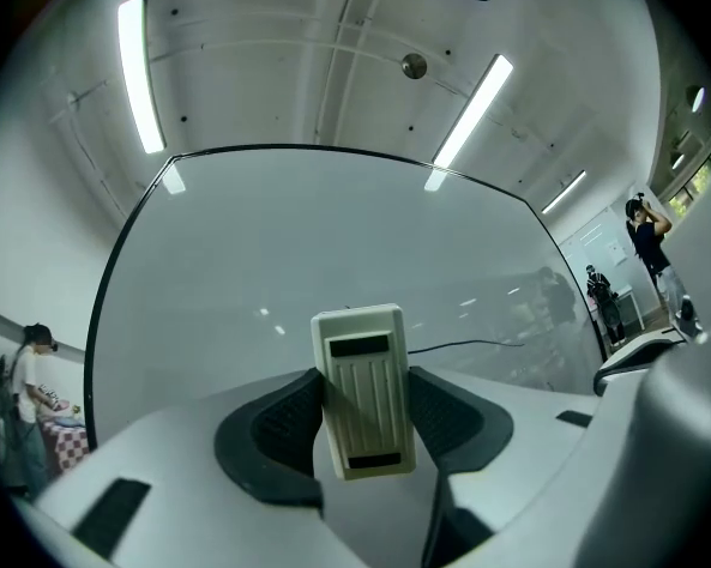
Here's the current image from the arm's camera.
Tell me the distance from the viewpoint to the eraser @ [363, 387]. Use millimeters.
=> Roughly 95 mm from the viewpoint.
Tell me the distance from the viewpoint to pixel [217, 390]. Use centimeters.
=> Depth: 13.9 cm.
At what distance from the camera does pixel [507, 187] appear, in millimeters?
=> That's 3004 mm.
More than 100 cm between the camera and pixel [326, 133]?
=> yes
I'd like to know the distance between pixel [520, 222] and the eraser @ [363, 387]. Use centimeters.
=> Approximately 71.4 cm.
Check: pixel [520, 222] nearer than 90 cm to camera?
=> yes
